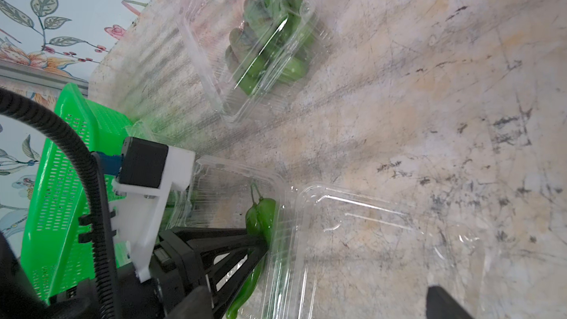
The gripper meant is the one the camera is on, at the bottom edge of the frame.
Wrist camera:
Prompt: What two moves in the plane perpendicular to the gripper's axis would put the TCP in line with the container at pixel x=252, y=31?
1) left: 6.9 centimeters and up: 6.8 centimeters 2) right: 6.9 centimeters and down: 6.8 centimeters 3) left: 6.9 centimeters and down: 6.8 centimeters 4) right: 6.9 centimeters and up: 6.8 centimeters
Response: 1)

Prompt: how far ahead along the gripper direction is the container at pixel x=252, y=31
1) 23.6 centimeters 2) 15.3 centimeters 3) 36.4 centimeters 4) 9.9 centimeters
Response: 1)

